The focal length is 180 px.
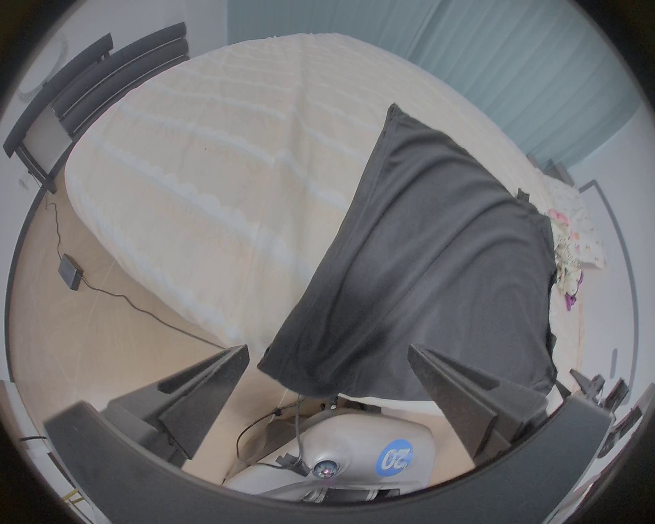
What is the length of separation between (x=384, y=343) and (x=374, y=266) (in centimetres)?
6.3

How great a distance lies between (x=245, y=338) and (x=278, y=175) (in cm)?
14.2

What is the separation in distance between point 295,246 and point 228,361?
0.09 metres

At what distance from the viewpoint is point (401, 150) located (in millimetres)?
203

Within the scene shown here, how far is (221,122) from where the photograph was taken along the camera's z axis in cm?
16.3

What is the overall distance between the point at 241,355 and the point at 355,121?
0.30m

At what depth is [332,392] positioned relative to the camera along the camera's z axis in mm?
115

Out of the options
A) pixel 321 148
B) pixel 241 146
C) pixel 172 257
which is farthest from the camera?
pixel 321 148

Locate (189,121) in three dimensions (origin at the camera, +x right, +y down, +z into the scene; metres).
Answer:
(-0.180, -0.184, 0.155)

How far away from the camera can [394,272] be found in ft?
0.48

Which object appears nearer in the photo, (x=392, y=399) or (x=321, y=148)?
(x=392, y=399)

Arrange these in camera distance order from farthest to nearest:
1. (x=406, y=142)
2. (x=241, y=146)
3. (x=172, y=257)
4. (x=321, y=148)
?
(x=406, y=142)
(x=321, y=148)
(x=241, y=146)
(x=172, y=257)

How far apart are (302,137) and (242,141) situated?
0.220 feet

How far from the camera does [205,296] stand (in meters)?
0.12

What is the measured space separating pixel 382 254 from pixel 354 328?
67 millimetres

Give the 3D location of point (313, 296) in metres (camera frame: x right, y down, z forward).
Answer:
(-0.010, 0.026, 0.129)

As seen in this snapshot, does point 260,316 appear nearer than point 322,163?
Yes

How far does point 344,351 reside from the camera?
0.400 feet

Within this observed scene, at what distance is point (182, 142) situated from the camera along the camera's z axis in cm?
14.4

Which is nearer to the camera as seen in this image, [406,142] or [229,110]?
[229,110]

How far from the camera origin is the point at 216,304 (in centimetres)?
12.2

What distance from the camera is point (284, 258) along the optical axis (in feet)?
0.44

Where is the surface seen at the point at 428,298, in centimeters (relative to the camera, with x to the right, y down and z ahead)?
(9.3, 3.4, 14.8)
